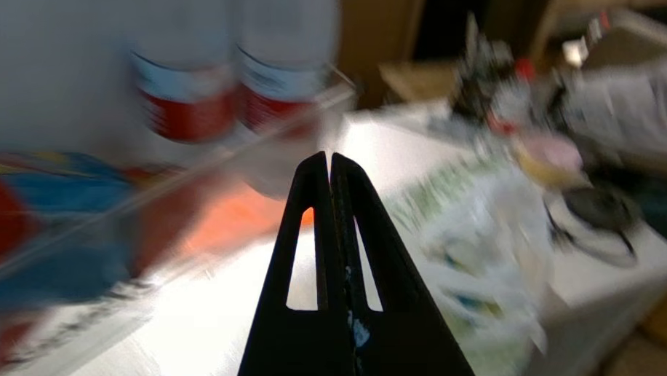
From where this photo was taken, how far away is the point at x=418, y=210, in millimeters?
The depth is 737 mm.
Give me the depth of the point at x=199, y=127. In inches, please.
12.3 in, roughly.
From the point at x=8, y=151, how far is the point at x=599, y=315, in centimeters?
I get 112.7 cm.
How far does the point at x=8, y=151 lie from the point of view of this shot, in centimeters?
Looks like 27.3 cm.
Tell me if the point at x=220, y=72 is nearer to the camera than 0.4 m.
yes
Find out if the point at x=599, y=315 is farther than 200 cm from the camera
no
